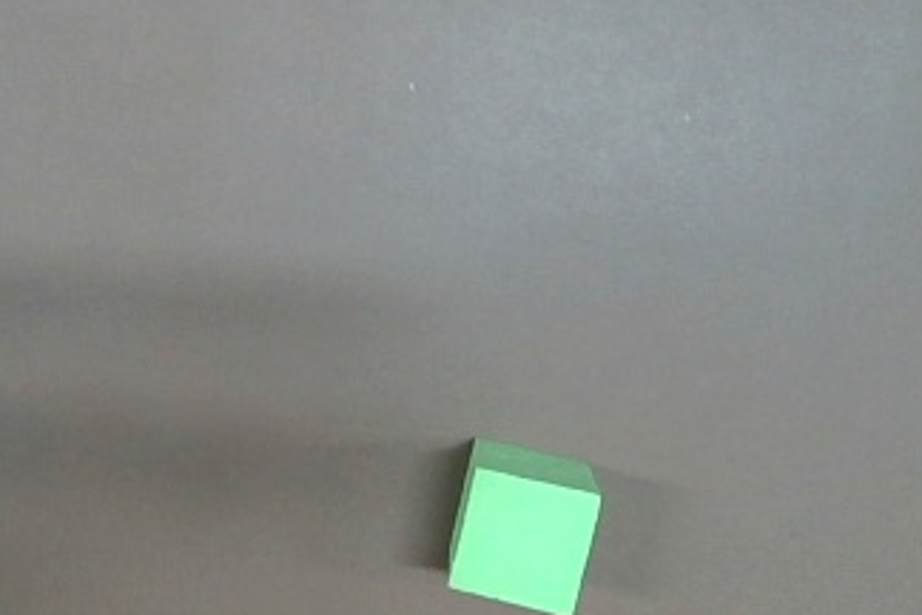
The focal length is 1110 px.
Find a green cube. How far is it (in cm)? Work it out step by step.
Pixel: (527, 516)
Edge pixels: (460, 511), (590, 543)
Span in pixels = sqrt((590 - 460)^2 + (543 - 511)^2) = 134 px
True span ≈ 6.2 cm
Distance = focal length * true span / span in pixels = 1110 * 6.2 / 134 = 51.4 cm
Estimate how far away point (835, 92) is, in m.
0.541
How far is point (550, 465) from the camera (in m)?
0.541
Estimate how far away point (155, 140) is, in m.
0.555
